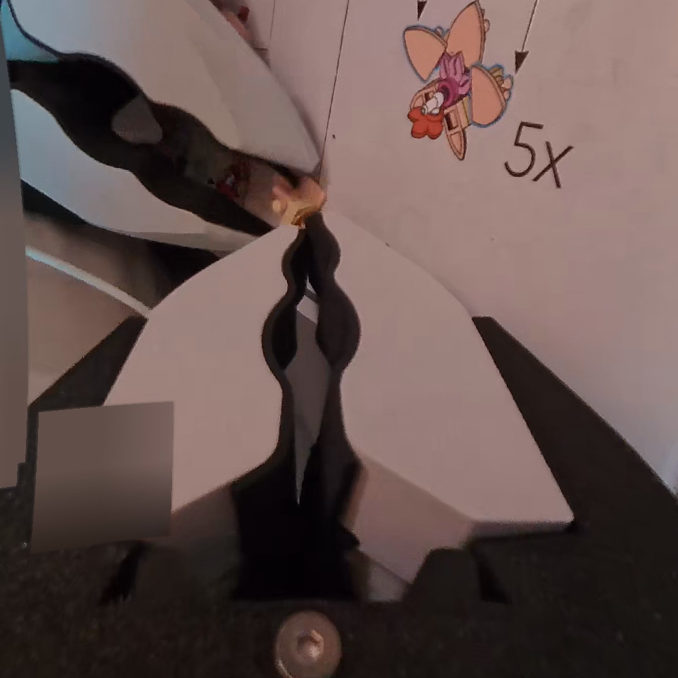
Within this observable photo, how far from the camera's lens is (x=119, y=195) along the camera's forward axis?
0.476ft

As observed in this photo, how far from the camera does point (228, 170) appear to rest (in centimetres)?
17.3

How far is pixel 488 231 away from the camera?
0.106 metres

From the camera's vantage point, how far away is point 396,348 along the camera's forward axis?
0.295ft

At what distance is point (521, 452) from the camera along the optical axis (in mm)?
76

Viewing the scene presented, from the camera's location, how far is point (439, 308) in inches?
3.85

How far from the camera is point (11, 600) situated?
5.9 centimetres

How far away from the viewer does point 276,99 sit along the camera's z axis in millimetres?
129
